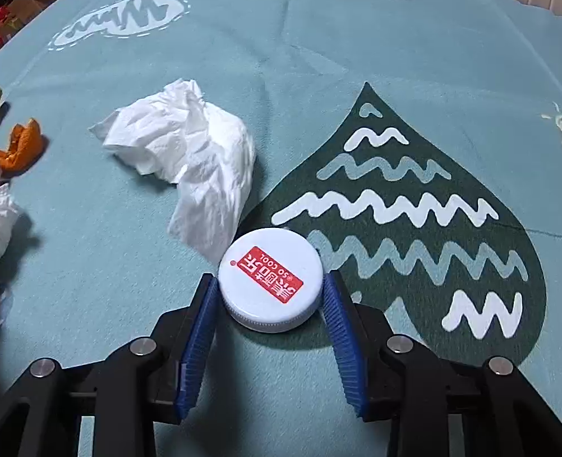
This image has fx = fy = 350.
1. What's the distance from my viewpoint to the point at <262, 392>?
That's 4.5 inches.
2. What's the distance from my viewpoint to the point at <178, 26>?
That's 10.1 inches.
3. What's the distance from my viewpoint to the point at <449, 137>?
That's 6.9 inches.
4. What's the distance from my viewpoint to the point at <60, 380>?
That's 2.5 inches.
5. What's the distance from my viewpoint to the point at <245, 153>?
That's 5.7 inches.
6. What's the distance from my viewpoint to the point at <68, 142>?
That's 7.3 inches.
